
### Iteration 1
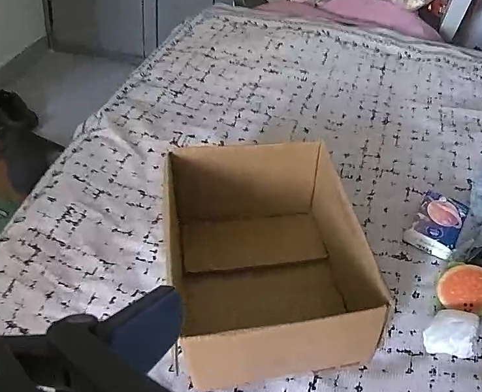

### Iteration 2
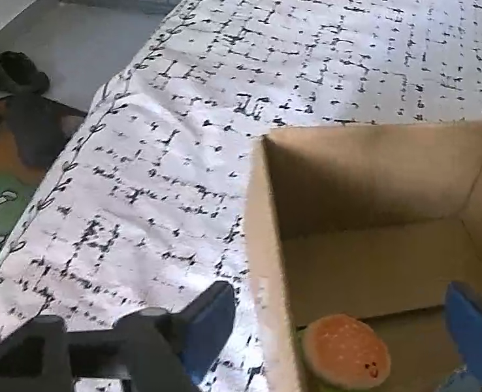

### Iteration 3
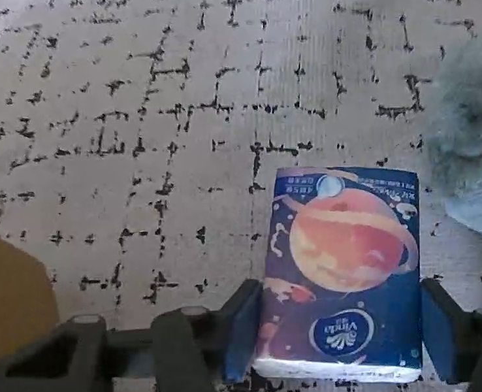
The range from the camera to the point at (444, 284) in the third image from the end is 40.9 centimetres.
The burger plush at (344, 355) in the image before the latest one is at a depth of 23.7 centimetres.
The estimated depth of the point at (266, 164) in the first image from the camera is 46.7 centimetres.
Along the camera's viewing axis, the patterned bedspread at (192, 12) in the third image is 27.9 centimetres out.
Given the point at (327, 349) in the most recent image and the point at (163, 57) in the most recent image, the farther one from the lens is the point at (163, 57) in the most recent image.
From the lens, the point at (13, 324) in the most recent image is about 15.1 centimetres away.
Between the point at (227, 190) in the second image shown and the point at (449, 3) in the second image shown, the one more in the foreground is the point at (227, 190) in the second image shown.
